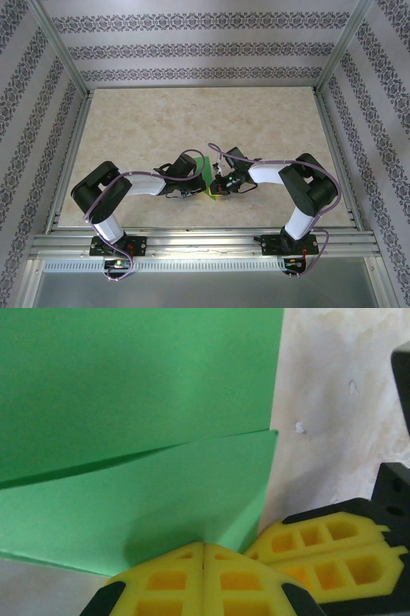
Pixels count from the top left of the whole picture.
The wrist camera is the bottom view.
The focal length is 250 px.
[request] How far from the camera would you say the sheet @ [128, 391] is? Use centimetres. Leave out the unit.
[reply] 5.6
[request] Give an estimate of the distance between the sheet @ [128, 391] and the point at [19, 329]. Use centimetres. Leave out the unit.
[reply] 2.1
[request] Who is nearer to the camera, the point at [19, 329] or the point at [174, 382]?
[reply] point at [19, 329]
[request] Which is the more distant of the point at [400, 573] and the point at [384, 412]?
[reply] point at [384, 412]
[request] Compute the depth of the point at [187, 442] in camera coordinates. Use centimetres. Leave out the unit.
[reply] 7.2
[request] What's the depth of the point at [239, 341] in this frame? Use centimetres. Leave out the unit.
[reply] 7.3
